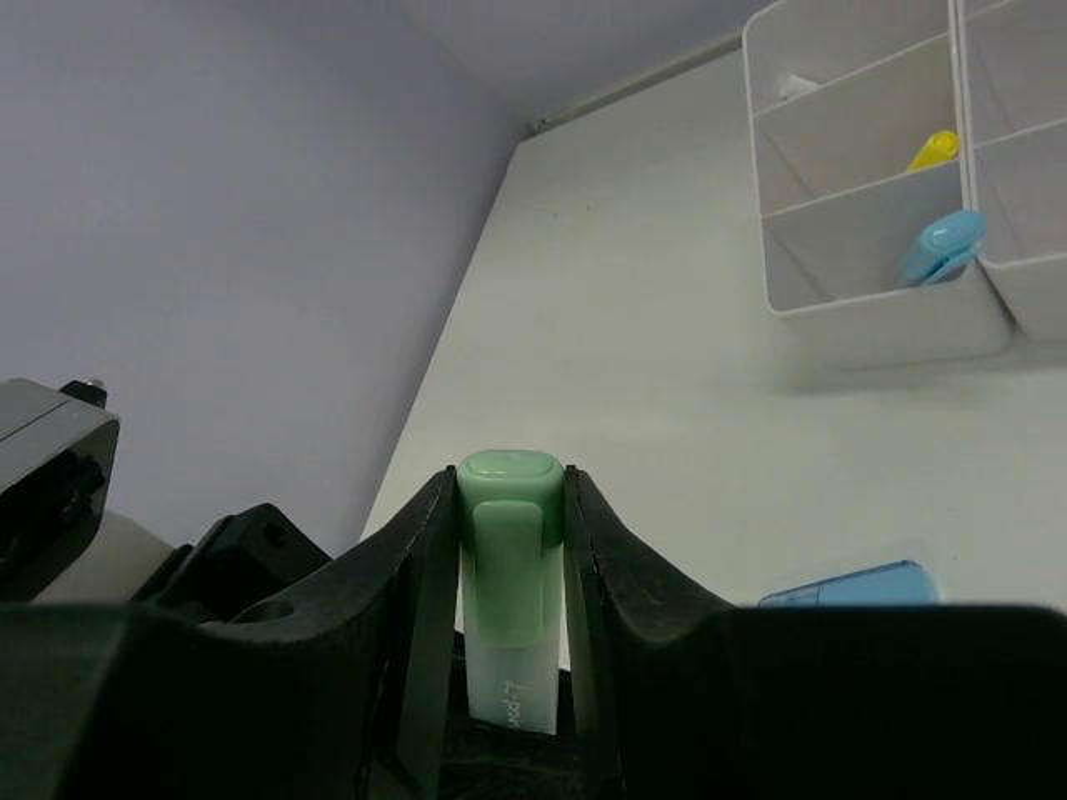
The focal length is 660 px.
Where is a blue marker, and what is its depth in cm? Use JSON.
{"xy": [946, 242], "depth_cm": 25.0}
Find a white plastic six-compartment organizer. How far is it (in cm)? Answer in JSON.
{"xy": [891, 74], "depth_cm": 29.8}
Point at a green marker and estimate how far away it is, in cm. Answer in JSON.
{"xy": [509, 487], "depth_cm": 13.5}
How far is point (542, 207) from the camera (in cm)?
68.7
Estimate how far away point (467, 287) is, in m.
0.734
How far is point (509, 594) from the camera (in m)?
0.145
